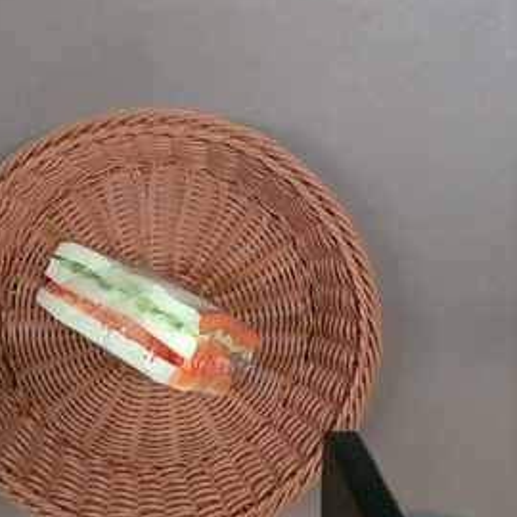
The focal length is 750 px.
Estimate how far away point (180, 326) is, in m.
0.412
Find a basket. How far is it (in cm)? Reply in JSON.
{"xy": [27, 414], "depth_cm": 52.1}
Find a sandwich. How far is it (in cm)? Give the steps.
Location: (148, 316)
Edge pixels: (120, 359), (167, 282)
Size in pixels = √((167 − 120)² + (359 − 282)²) = 90 px
Actual size ≈ 5.1 cm
Distance from the camera = focal length × actual size / size in pixels = 750 × 5.1 / 90 = 42.5 cm
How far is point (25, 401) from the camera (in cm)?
52.1
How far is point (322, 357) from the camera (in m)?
0.513
